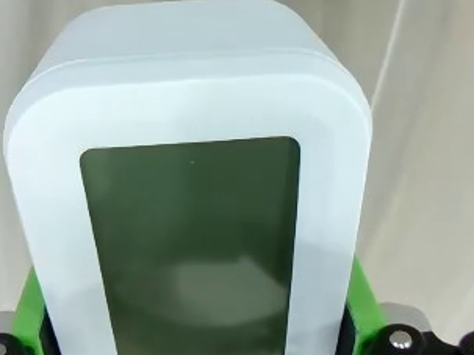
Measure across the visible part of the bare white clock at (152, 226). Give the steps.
True span ≈ 6.0 cm
Edges: (23, 228), (356, 223)
Span in the image = √((356 - 23)² + (228 - 223)²) = 333 px
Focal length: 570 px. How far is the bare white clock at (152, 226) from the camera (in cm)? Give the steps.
Distance from the camera = focal length · true span / span in the image = 570 · 6.0 / 333 = 10.3 cm
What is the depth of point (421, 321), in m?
0.105
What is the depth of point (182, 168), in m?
0.094
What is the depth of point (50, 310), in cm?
10.6
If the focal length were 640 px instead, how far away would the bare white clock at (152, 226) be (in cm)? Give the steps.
Distance from the camera = focal length · true span / span in the image = 640 · 6.0 / 333 = 11.5 cm
